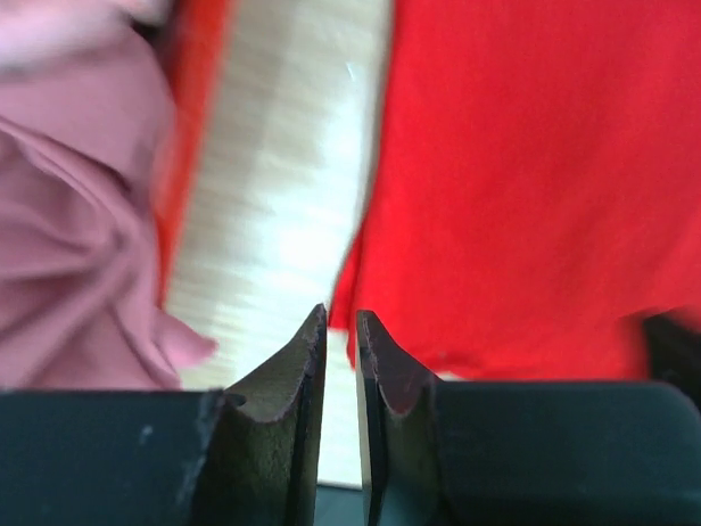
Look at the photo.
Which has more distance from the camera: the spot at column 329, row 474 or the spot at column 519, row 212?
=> The spot at column 329, row 474
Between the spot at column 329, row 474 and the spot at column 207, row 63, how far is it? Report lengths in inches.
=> 12.5 inches
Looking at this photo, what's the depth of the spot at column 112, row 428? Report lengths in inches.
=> 1.3 inches
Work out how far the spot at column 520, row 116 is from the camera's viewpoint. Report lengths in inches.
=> 10.3 inches
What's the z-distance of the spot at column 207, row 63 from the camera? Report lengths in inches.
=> 6.3 inches
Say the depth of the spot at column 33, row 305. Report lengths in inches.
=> 6.2 inches
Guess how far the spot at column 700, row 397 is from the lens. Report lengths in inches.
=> 8.6 inches
